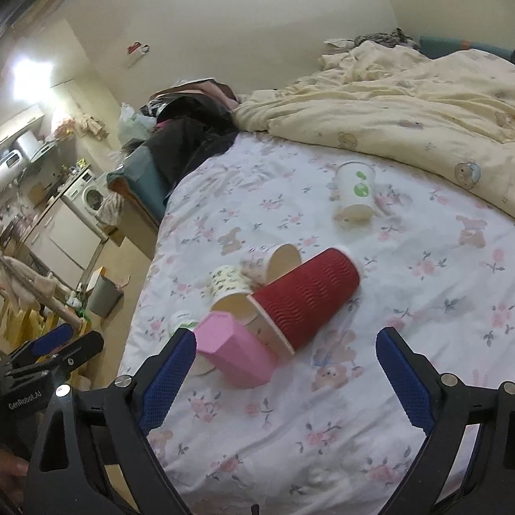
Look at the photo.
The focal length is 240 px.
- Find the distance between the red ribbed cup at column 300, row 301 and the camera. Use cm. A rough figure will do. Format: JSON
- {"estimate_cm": 25}
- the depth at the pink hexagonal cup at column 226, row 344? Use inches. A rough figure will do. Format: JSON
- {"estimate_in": 9}
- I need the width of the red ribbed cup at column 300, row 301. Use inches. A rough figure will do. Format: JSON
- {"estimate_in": 3}
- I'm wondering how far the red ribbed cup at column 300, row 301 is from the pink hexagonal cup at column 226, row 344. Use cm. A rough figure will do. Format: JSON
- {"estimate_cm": 9}
